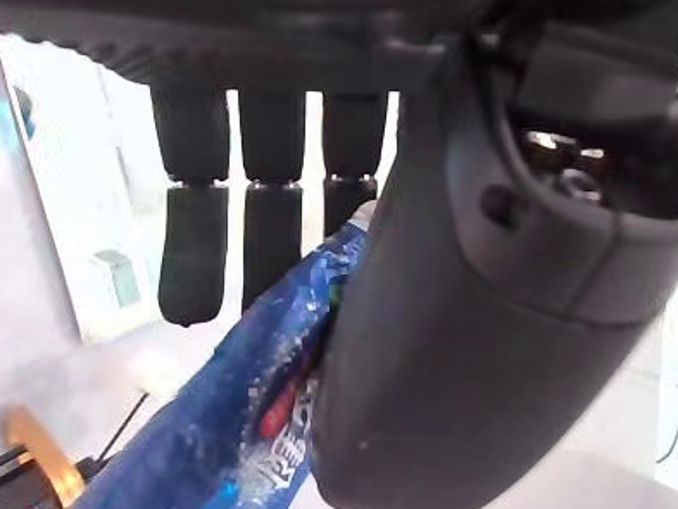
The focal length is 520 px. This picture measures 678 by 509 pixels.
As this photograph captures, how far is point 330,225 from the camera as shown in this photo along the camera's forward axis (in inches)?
5.70

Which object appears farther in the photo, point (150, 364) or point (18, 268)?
point (150, 364)

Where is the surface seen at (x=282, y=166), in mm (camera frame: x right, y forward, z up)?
(-15, 138, 24)

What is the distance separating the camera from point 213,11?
5.2 cm

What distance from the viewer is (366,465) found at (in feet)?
0.279

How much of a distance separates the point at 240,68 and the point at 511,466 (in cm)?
6.7

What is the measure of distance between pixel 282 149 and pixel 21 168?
0.301 meters

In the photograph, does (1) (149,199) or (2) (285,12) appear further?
(1) (149,199)

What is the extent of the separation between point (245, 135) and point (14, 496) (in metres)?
0.319

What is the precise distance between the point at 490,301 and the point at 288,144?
86mm

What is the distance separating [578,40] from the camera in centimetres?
4.9

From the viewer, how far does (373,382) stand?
7.8 centimetres

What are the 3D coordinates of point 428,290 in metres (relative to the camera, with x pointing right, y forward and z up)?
(0.012, 0.068, -0.005)

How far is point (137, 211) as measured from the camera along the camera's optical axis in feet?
1.360

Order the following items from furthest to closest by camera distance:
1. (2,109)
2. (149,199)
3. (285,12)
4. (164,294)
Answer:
(149,199), (2,109), (164,294), (285,12)

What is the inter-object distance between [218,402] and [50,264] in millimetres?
351

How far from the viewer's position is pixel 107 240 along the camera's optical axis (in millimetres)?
406

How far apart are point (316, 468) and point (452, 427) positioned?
31 millimetres

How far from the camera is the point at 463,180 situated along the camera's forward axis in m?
0.060

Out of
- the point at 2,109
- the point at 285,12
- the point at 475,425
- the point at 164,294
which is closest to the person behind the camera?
the point at 285,12

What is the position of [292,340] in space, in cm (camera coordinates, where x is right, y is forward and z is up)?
(-0.9, 9.9, -1.6)

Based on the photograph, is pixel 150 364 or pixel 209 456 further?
pixel 150 364

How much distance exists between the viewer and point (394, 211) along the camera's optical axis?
0.072 m
